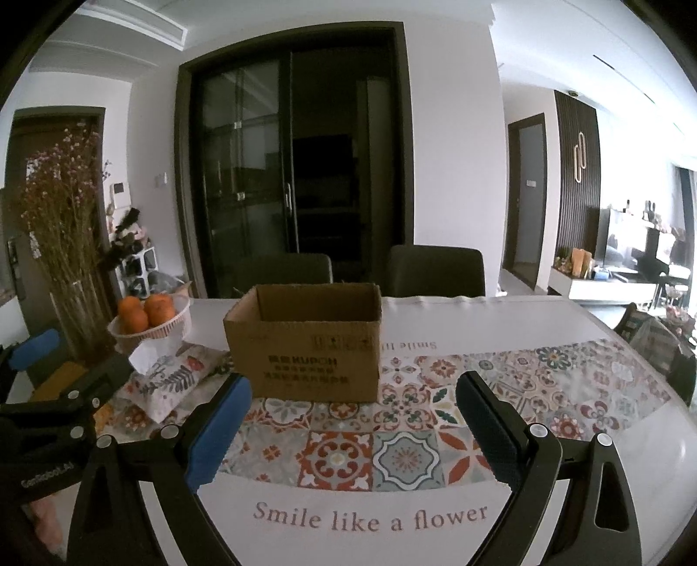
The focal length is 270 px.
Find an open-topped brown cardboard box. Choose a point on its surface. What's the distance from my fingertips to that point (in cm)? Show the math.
Where the fingertips would meet: pixel (354, 374), depth ≈ 12.9 cm
Open-topped brown cardboard box: pixel (305, 357), depth ≈ 37.2 cm
Forward = object depth - fingertip depth = 37.2 - 12.9 = 24.3 cm
Right of the fingertips ≈ -6.8 cm
Down from the fingertips ≈ 4.5 cm
Straight-line distance = √(forward² + right² + down²) = √(24.3² + (-6.8)² + 4.5²) = 25.6 cm
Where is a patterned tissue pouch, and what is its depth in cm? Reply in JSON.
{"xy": [166, 383], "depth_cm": 36.2}
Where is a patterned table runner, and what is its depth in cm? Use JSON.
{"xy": [405, 453], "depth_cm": 31.3}
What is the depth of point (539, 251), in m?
2.497
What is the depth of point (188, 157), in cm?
141.3
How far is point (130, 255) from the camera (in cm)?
140.1
